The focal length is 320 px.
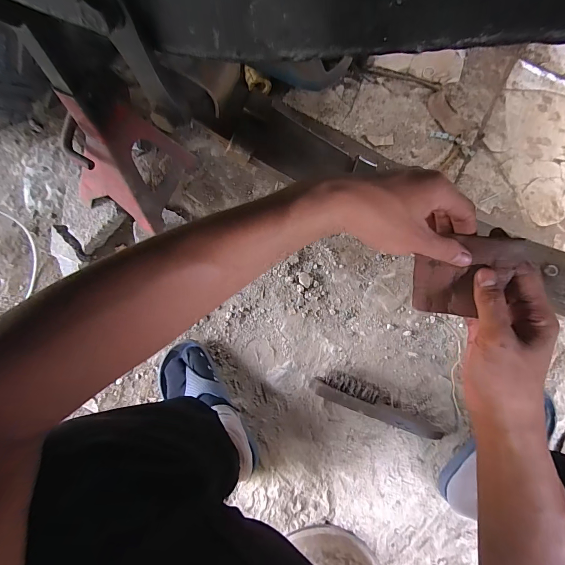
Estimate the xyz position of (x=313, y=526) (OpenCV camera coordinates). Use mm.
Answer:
(54, 418, 554)

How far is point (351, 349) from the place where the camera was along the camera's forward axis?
603 millimetres

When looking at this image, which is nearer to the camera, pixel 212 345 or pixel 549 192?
pixel 212 345

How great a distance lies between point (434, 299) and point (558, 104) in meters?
0.756

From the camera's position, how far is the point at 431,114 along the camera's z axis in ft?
2.289

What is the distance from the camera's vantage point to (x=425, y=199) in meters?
0.232

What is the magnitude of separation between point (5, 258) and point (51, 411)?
684 mm

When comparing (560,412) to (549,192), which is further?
(549,192)

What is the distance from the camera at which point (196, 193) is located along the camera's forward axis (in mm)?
644

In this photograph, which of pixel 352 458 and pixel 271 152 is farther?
pixel 352 458

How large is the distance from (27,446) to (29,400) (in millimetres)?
19

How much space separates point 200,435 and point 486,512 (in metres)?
0.262

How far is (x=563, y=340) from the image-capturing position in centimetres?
59.8

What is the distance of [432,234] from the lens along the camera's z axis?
0.244 metres

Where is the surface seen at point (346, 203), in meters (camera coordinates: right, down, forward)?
(0.042, -0.053, 0.214)

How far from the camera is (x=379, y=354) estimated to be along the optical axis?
604 mm

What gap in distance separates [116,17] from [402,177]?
0.707 feet

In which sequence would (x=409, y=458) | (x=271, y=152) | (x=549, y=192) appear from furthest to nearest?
(x=549, y=192)
(x=409, y=458)
(x=271, y=152)

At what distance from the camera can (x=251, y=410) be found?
58.8cm

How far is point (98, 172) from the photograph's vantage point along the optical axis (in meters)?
0.523

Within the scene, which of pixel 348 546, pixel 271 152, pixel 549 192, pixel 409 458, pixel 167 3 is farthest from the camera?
pixel 549 192

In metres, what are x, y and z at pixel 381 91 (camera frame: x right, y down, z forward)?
(0.215, -0.415, 0.704)

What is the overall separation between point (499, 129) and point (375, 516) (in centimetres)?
81.2
